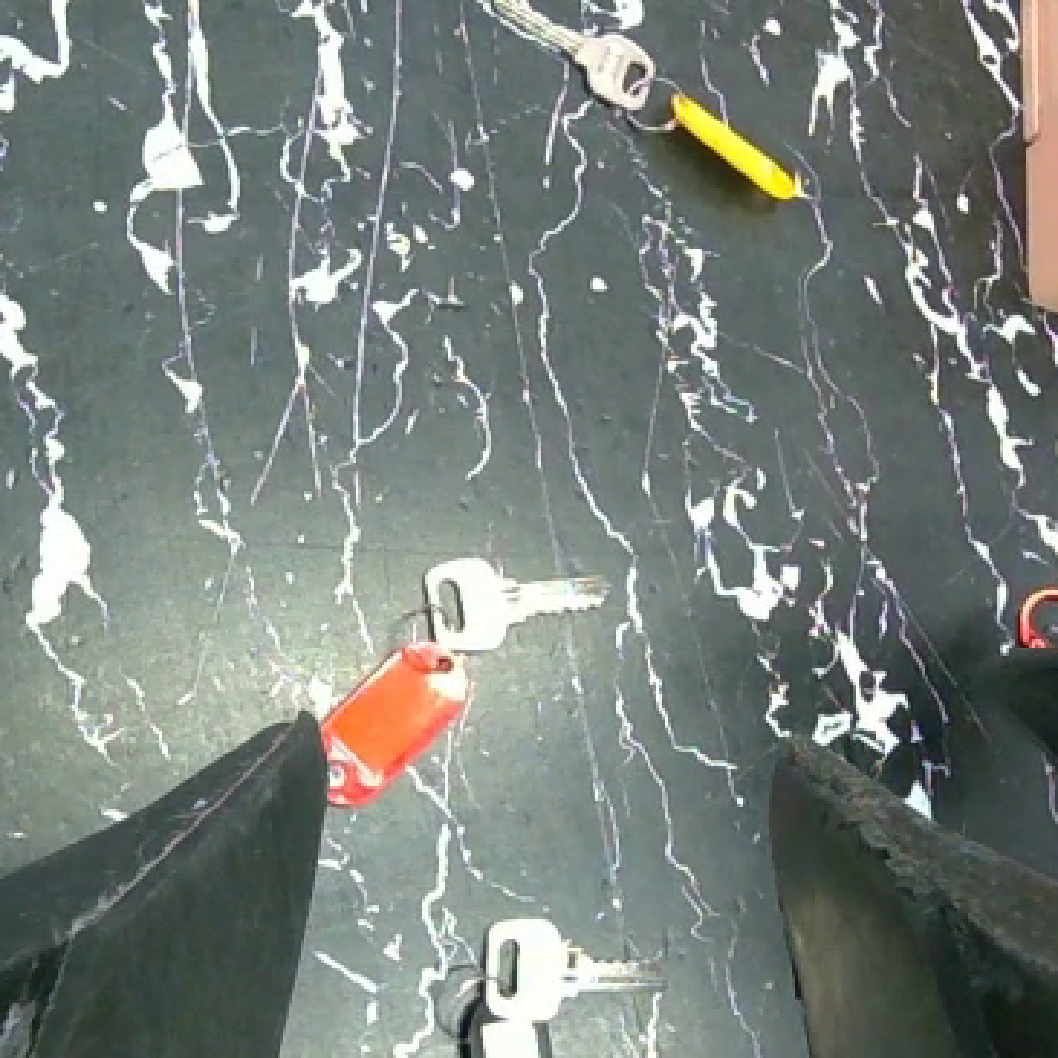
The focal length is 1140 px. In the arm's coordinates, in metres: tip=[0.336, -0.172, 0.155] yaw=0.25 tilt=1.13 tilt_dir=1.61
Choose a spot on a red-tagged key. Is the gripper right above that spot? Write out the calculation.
Red-tagged key: at (397, 721)
Spot straight below the gripper: (310, 799)
Gap right in the image ≈ 0.020 m
Gap up in the image ≈ 0.020 m
Image right, in the arm's axes = (cos(yaw), sin(yaw)) = (cos(0.25), sin(0.25)) = (0.969, 0.247)
Image up, in the arm's axes = (-sin(yaw), cos(yaw)) = (-0.247, 0.969)
Move = gap right * image right + gap up * image up = 0.020 * (0.969, 0.247) + 0.020 * (-0.247, 0.969) = (0.014, 0.024) m
Target = tip + move = (0.336, -0.172) + (0.014, 0.024) = (0.350, -0.148) m
Distance to move = sqrt(0.014^2 + 0.024^2) = 0.028 m
Lined up (within 0.02 m)? 0.028 >= 0.02, so no
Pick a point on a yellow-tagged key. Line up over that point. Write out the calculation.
Yellow-tagged key: at (727, 145)
Spot straight below the gripper: (310, 799)
Gap right in the image ≈ 0.113 m
Gap up in the image ≈ 0.201 m
Image right, in the arm's axes = (cos(yaw), sin(yaw)) = (cos(0.25), sin(0.25)) = (0.969, 0.247)
Image up, in the arm's axes = (-sin(yaw), cos(yaw)) = (-0.247, 0.969)
Move = gap right * image right + gap up * image up = 0.113 * (0.969, 0.247) + 0.201 * (-0.247, 0.969) = (0.060, 0.223) m
Target = tip + move = (0.336, -0.172) + (0.060, 0.223) = (0.396, 0.051) m
Distance to move = sqrt(0.060^2 + 0.223^2) = 0.231 m
Lined up before moving (within 0.02 m)? 0.231 >= 0.02, so no
